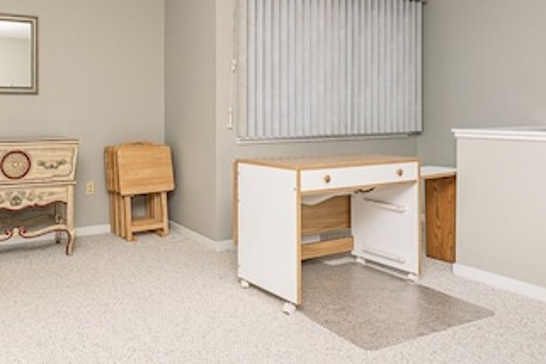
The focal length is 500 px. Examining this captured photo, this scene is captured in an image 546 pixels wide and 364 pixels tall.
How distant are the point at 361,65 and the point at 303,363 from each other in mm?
2801

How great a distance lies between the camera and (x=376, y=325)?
267 centimetres

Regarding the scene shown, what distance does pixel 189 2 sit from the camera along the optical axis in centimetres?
380

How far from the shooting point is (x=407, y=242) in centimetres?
339

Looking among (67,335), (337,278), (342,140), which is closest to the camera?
(67,335)

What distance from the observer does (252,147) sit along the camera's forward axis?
12.6ft

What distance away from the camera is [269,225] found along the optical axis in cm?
284

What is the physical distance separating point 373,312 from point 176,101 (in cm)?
222

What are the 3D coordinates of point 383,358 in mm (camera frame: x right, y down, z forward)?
(428, 716, 2346)

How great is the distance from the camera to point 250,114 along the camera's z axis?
146 inches

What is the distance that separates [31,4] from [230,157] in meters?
1.94

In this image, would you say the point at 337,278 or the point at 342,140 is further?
the point at 342,140

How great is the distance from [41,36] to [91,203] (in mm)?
1407

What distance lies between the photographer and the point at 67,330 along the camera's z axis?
230 centimetres

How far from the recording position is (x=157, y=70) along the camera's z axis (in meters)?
4.16

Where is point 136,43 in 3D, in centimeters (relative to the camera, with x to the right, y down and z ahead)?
(-115, -118, 402)

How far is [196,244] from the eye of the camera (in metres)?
3.87

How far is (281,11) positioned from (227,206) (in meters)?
1.54

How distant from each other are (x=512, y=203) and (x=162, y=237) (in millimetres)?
2365

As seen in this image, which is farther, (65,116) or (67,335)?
(65,116)

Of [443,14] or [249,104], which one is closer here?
[249,104]

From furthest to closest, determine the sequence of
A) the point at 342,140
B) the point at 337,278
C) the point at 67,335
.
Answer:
the point at 342,140
the point at 337,278
the point at 67,335

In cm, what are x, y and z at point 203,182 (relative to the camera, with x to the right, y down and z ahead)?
(-54, 0, 381)
